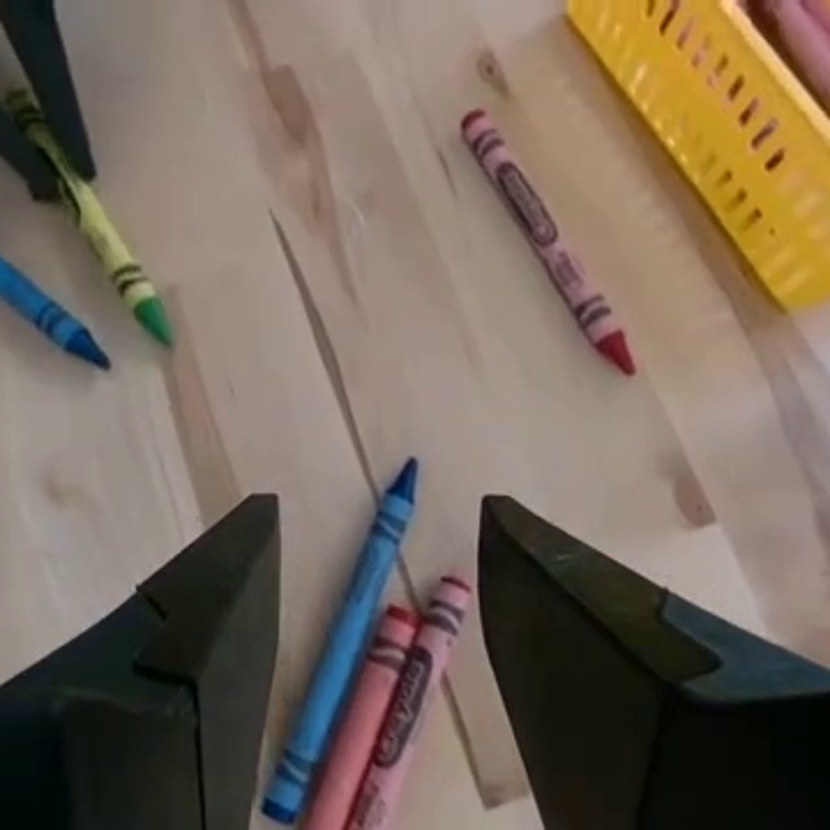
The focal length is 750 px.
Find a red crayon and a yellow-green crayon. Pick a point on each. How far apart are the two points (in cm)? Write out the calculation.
Red crayon: at (547, 231), depth ≈ 21.7 cm
Yellow-green crayon: at (88, 220), depth ≈ 21.1 cm
Gap in the image plane ≈ 13.1 cm
Depth gap = 21.7 - 21.1 = 0.6 cm
Distance = sqrt(gap in the image plane^2 + depth gap^2) = sqrt(13.1^2 + 0.6^2) = 13.1 cm
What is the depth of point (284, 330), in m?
0.210
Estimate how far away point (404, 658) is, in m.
0.180
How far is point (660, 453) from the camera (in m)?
0.207
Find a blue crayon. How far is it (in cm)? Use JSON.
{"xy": [351, 612], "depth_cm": 18.3}
